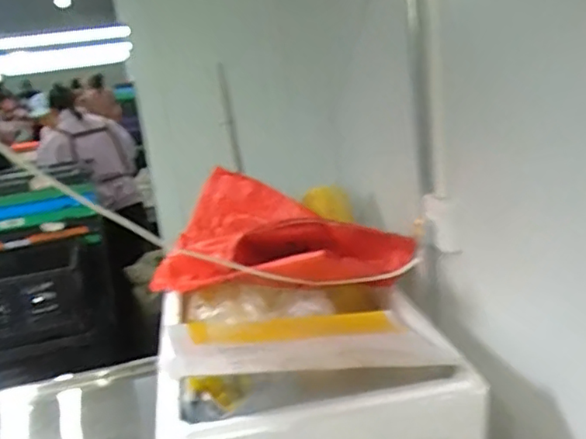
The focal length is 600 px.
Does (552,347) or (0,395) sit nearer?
(552,347)

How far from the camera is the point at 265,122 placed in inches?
59.82

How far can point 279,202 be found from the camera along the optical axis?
126.2cm

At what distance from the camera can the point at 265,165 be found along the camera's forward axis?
5.154 feet

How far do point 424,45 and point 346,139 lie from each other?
0.705 m

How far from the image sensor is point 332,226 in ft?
3.555

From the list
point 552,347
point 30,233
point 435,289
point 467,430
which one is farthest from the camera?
point 30,233

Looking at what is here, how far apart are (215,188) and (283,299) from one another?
11.99 inches

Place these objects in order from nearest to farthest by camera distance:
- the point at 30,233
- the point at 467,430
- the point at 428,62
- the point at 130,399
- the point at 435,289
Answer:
1. the point at 467,430
2. the point at 428,62
3. the point at 435,289
4. the point at 130,399
5. the point at 30,233

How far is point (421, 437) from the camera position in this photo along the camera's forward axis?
0.776 metres

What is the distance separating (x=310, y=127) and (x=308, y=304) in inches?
27.16

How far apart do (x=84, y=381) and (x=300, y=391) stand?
2.936 ft

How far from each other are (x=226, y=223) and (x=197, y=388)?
477 millimetres

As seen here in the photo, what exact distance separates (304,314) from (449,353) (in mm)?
258

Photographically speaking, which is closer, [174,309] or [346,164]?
[174,309]

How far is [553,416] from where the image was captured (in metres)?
0.849

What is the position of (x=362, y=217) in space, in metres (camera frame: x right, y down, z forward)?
(0.166, -0.005, 1.429)

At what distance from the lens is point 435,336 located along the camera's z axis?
3.015 feet

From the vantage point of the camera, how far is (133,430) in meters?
1.312

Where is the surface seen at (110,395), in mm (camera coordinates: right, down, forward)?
(-448, 432, 1461)

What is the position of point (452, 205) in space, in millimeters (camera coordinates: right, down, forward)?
(263, -24, 997)

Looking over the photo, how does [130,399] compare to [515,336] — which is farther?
[130,399]

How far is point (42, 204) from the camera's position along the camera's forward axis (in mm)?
1968
